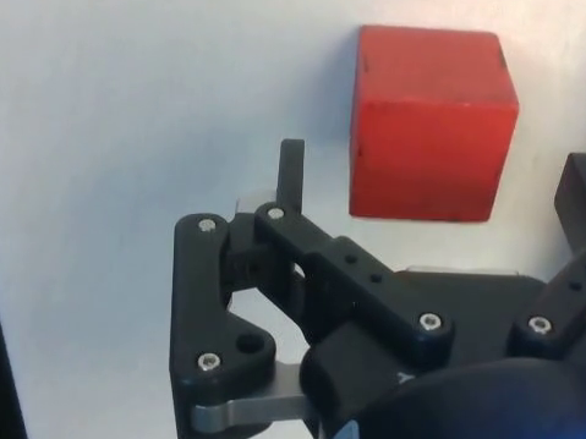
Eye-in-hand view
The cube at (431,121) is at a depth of 0.23 m.
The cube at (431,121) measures 0.05 m across.
